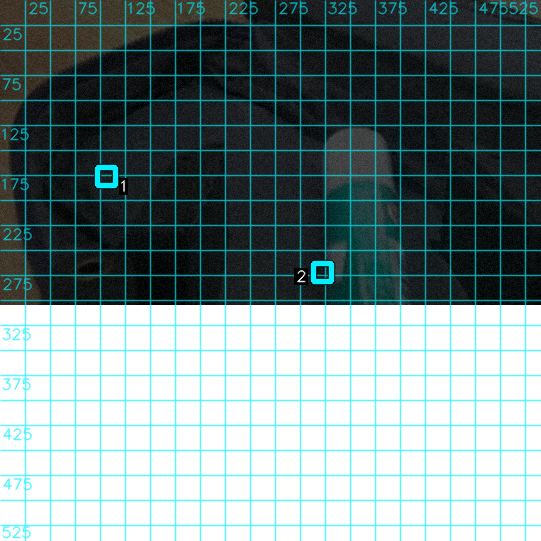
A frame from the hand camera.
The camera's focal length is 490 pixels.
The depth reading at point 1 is 20.7 centimetres.
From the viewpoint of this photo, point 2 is 17.0 centimetres away.
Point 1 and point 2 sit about 9.9 centimetres from each other.
